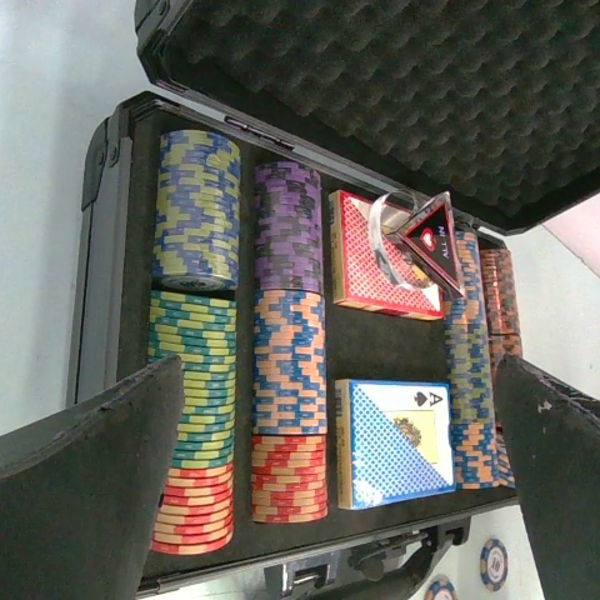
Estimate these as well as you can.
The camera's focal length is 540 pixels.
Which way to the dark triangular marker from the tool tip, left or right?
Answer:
Right.
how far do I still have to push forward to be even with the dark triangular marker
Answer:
159mm.
